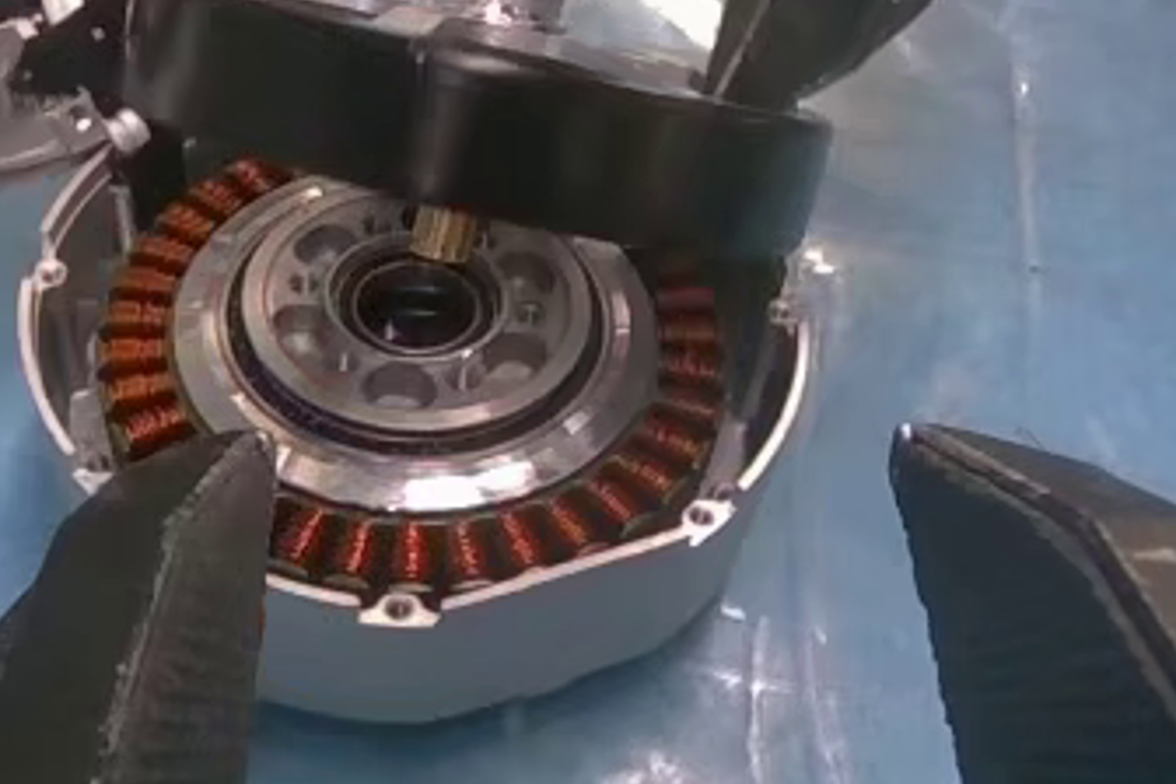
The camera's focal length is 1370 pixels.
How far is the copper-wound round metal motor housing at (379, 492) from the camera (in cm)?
15.6
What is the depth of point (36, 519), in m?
0.174
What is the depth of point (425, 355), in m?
0.153
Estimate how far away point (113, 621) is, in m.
0.075
